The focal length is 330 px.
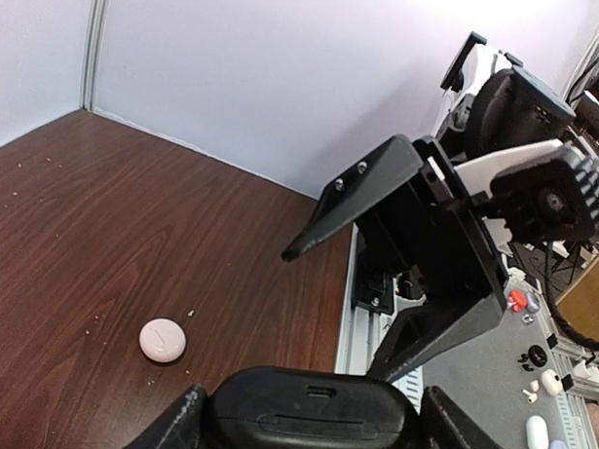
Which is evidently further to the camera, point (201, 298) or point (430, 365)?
point (430, 365)

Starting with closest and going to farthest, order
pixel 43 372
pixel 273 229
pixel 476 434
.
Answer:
pixel 476 434
pixel 43 372
pixel 273 229

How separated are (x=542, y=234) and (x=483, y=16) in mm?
566

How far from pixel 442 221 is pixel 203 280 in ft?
1.078

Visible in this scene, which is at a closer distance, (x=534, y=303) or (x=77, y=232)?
(x=77, y=232)

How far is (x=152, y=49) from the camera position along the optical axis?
2.012ft

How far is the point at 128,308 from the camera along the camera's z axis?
0.334m

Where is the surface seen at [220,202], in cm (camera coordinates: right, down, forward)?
(-13.5, -3.9, 54.9)

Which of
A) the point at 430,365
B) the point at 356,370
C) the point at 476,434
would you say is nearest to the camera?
the point at 476,434

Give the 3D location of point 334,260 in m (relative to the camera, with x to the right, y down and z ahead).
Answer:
(0.057, 0.059, 0.533)

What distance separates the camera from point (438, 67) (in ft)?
1.722

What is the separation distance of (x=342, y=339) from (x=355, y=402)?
342 mm

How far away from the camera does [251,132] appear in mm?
671

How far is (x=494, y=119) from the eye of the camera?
183 millimetres

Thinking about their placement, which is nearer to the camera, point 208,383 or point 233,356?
point 208,383

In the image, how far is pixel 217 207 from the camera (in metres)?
0.535

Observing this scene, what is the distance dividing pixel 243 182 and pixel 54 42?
0.542m

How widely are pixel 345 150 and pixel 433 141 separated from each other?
0.504m

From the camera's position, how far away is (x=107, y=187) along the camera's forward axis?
47.8 cm

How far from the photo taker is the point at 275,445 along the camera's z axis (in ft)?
0.234

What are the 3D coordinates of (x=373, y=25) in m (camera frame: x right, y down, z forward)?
(0.132, -0.365, 0.516)

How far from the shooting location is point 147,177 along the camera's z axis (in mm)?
533

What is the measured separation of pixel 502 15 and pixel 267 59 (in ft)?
1.514
